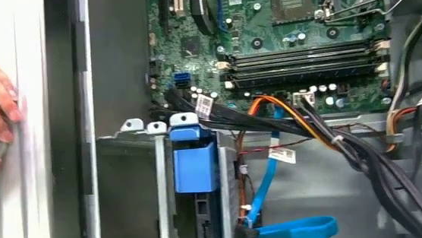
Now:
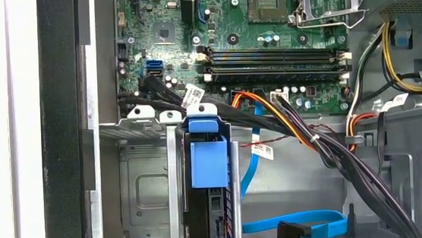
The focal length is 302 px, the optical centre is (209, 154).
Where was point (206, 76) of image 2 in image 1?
[226, 83]
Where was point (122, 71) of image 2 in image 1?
[153, 86]
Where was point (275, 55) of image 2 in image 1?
[300, 54]
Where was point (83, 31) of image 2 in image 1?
[81, 60]
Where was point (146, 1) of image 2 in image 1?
[174, 20]
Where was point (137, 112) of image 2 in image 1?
[129, 125]
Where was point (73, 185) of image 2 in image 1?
[73, 191]
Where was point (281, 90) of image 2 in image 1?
[306, 90]
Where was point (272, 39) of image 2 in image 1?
[297, 38]
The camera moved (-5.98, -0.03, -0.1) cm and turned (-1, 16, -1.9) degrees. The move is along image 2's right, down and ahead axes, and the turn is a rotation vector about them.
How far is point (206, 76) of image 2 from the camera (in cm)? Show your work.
Same point in image 1: (226, 83)
Lens distortion: small
Corrected for the turn = (226, 83) rotated by (1, -16, 1.9) degrees = (143, 75)
Disparity in x = 143 - 206 = -63 px
Pixels from centre = 143 - 209 = -66 px
Depth = (focal length * move right - pixels from centre * move ahead) / disparity = (302 * (-5.98) - (-66) * (-0.1)) / (-63) = (-1805.96 - 6.6) / (-63) = -1812.56 / (-63) = 28.8 cm
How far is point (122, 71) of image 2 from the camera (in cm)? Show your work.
Same point in image 1: (153, 86)
Lens distortion: small
Corrected for the turn = (153, 86) rotated by (1, -16, 1.9) degrees = (61, 70)
Disparity in x = 61 - 122 = -61 px
Pixels from centre = 61 - 209 = -148 px
Depth = (focal length * move right - pixels from centre * move ahead) / disparity = (302 * (-5.98) - (-148) * (-0.1)) / (-61) = (-1805.96 - 14.8) / (-61) = -1820.76 / (-61) = 29.8 cm
